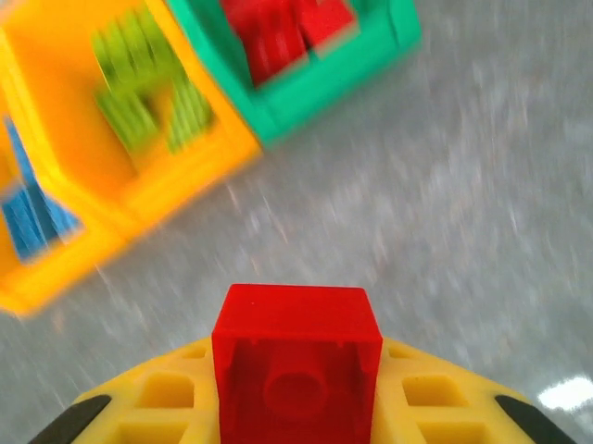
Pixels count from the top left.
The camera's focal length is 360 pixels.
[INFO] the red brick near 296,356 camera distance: 7 centimeters
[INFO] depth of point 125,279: 30 centimeters
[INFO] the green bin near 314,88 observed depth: 23 centimeters
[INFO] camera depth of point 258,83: 26 centimeters
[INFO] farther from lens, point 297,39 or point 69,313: point 69,313
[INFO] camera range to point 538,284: 22 centimeters
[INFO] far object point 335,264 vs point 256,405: point 335,264
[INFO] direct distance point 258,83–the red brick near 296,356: 23 centimeters
